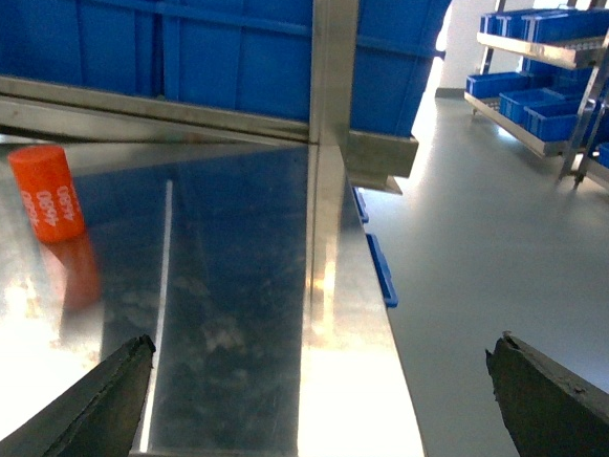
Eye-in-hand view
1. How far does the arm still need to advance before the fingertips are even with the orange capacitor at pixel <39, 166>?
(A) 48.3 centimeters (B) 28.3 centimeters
B
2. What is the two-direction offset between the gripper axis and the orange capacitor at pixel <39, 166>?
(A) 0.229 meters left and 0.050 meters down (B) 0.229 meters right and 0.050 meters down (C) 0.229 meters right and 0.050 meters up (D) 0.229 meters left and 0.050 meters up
A
